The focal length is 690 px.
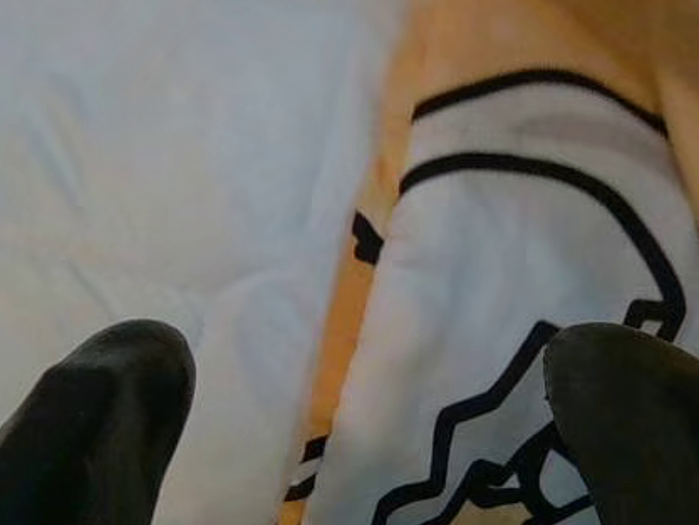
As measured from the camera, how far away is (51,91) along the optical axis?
219mm

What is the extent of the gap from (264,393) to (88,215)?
74 millimetres

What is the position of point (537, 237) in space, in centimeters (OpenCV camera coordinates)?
(4.6, -0.6, 17.1)

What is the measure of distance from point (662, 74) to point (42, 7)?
8.03 inches

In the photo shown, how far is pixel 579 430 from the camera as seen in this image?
97 millimetres

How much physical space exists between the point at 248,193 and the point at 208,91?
41 millimetres

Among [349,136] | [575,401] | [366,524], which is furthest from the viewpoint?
[349,136]

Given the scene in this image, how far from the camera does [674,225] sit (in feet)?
0.582

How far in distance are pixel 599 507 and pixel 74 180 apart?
16.8 centimetres

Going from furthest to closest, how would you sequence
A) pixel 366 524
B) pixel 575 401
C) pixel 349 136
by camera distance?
pixel 349 136 → pixel 366 524 → pixel 575 401

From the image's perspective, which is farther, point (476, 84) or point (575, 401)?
point (476, 84)

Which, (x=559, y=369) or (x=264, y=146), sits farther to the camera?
(x=264, y=146)

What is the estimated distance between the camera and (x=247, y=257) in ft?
0.611

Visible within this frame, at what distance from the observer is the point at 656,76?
18.8 centimetres

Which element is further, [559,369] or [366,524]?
[366,524]

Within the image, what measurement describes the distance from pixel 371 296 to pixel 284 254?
2.8 cm

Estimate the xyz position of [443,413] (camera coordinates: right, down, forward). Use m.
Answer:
(0.023, 0.037, 0.165)

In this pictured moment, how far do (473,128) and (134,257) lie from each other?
97 millimetres

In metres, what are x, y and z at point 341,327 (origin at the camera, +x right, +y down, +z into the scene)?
(-0.002, 0.017, 0.178)

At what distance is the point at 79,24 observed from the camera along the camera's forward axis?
23.4cm

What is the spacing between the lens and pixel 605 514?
0.293 ft

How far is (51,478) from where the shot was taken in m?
0.060

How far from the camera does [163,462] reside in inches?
3.64
